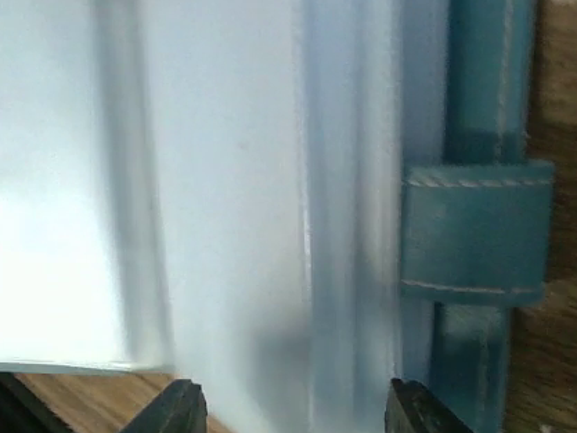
* **proximity winner the spot at pixel (389,44) vs the spot at pixel (17,32):** The spot at pixel (389,44)
* **proximity winner the spot at pixel (28,90) vs the spot at pixel (480,271):** The spot at pixel (480,271)
* **proximity winner the spot at pixel (155,83) vs the spot at pixel (331,22):** The spot at pixel (331,22)
* **spatial distance the spot at pixel (155,83) to the spot at pixel (480,271):** 7.5 cm
* **the spot at pixel (163,223) → the spot at pixel (17,32) length:** 5.3 cm
* **the spot at pixel (163,223) range from camera:** 12.4 cm
